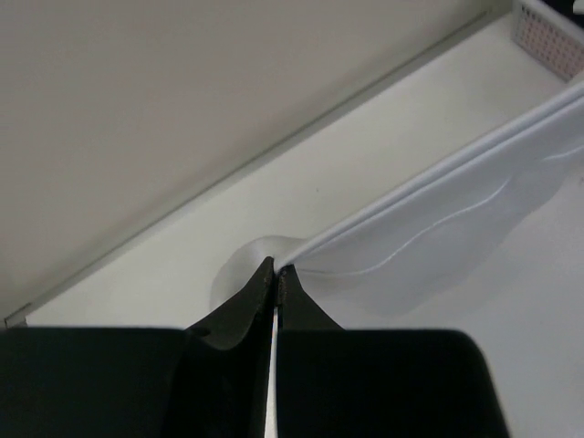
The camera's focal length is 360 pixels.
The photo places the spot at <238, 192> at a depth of 57.5 cm.
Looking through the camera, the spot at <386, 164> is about 54.2 cm away.
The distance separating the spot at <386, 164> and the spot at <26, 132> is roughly 45.0 cm.
